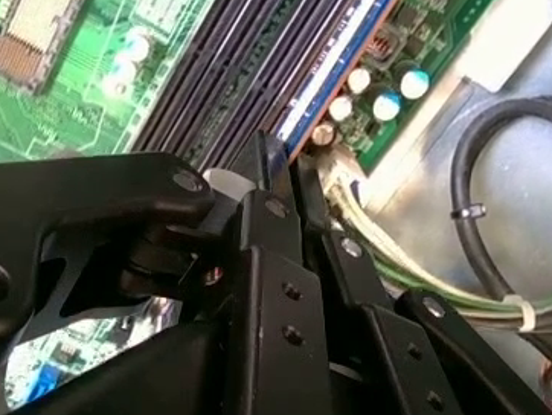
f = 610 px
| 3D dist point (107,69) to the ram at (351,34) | 68 mm |
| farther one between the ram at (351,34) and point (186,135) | point (186,135) |
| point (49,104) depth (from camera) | 169 mm |
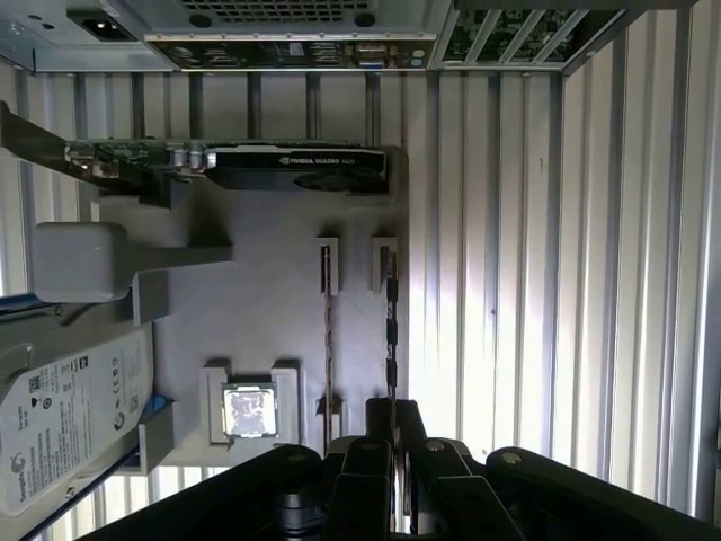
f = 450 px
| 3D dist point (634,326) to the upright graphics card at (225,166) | 276 mm |
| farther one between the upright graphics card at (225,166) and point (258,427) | point (258,427) |
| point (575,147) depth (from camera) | 286 mm |
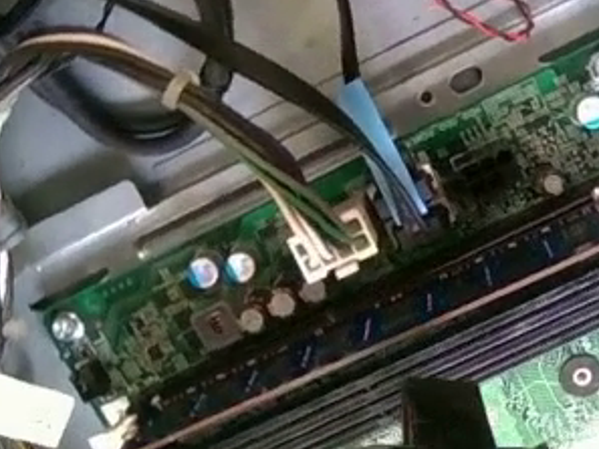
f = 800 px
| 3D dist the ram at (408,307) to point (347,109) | 50 mm |
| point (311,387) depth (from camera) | 207 mm |
